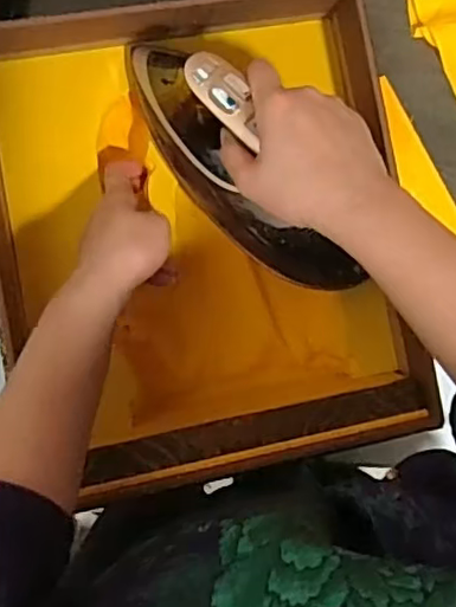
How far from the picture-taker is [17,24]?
1.668ft

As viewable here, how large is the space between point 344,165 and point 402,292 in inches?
3.33

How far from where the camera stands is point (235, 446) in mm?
545

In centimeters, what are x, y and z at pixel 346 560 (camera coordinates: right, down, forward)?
(5.0, 10.6, 30.6)

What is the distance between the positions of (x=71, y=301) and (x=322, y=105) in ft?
0.660

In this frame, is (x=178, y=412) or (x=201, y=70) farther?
(x=178, y=412)

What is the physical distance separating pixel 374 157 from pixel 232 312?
0.788 ft

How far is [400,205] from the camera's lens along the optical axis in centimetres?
40.7

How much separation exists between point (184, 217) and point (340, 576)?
0.367m

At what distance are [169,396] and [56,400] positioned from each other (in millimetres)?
222

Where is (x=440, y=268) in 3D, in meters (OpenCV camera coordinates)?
(0.118, -0.020, 0.389)

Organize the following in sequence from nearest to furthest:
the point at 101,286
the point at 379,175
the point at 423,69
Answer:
the point at 379,175, the point at 101,286, the point at 423,69

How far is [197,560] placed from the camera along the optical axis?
347 millimetres

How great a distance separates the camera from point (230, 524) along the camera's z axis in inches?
14.24

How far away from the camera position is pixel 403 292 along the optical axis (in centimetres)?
40.0

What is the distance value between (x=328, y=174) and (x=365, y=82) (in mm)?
163

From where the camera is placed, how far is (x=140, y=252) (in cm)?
50.3

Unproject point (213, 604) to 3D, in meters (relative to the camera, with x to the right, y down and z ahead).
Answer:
(-0.006, 0.125, 0.314)

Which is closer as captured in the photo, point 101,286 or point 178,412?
point 101,286

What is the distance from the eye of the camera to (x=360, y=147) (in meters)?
0.434

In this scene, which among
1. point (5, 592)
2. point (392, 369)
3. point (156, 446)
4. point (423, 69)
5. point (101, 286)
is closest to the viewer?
point (5, 592)

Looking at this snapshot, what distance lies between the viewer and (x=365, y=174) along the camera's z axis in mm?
417

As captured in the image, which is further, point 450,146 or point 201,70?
point 450,146
